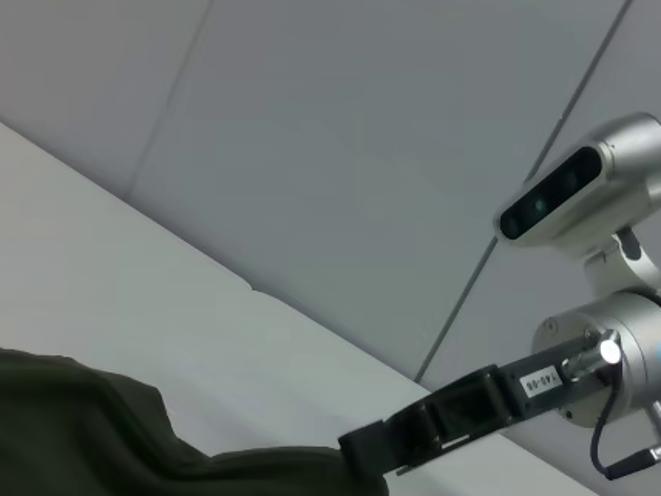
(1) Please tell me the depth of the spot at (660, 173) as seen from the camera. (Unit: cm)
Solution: 51.9
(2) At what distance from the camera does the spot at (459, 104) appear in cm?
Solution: 89.3
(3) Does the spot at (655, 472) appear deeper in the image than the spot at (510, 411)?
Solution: yes
